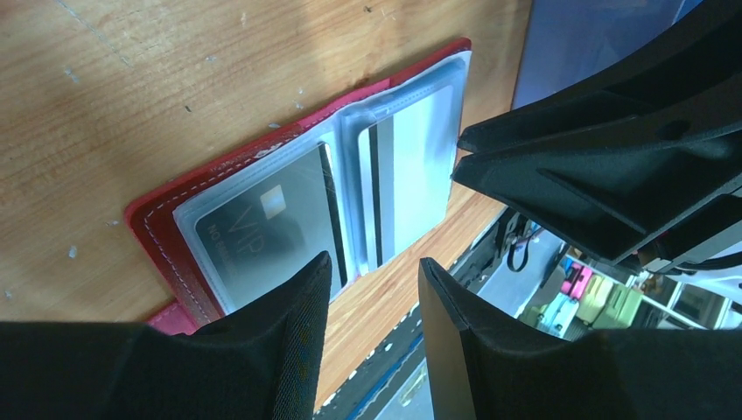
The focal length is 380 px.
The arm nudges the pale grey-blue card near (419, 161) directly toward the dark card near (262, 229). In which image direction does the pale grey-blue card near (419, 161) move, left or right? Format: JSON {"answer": "left"}
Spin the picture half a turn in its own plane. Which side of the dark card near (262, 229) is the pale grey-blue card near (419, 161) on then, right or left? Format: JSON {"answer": "left"}
